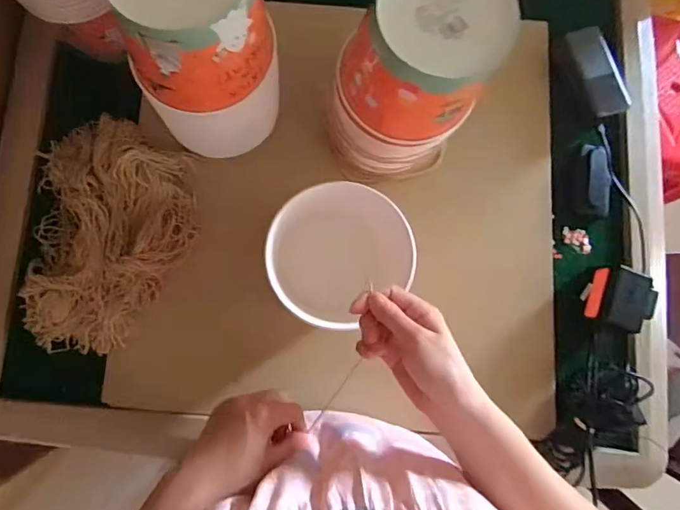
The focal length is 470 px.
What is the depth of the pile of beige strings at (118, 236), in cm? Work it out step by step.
Endpoints: (106, 115), (106, 356)
Actual size ≈ 31.9 cm
Size in the image = 356 - 115 = 241 px
Distance = focal length * actual size / size in the image = 470 * 31.9 / 241 = 62.2 cm
